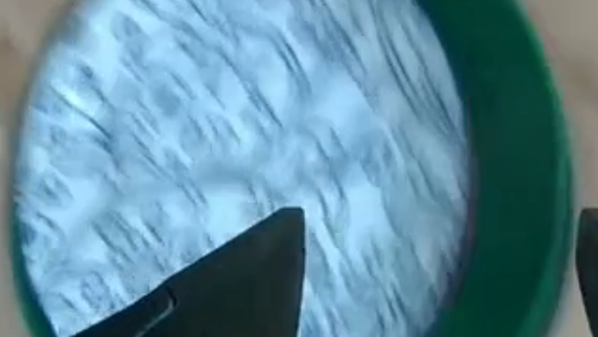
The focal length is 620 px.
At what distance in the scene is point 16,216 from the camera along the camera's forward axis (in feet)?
1.034

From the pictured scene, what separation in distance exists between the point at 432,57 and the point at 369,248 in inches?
3.04

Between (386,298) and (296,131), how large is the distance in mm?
79

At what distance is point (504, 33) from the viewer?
21.0cm

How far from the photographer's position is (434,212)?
223 millimetres

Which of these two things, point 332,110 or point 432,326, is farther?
point 332,110

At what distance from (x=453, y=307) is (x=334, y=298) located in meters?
0.052

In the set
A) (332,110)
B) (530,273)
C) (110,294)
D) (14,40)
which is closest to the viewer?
(530,273)

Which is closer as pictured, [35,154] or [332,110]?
[332,110]

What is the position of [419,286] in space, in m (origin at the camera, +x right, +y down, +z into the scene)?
(0.044, 0.043, 0.223)

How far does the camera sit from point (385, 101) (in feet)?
0.796

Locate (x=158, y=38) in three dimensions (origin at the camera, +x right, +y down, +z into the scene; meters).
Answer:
(-0.064, -0.061, 0.298)

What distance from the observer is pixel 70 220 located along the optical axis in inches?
12.11

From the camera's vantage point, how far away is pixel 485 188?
212 millimetres

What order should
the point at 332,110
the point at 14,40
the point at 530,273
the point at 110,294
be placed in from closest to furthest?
the point at 530,273 < the point at 332,110 < the point at 110,294 < the point at 14,40

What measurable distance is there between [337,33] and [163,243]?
12.1cm

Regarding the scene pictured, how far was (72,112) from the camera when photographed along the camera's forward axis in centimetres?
31.2

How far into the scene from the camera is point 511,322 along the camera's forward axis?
19.8 centimetres

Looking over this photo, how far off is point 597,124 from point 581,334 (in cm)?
8.2

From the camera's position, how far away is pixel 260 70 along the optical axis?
0.901 feet

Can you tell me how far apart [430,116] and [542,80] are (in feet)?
0.145

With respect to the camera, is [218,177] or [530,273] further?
[218,177]

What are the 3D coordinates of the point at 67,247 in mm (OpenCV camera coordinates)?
(-104, 35, 306)
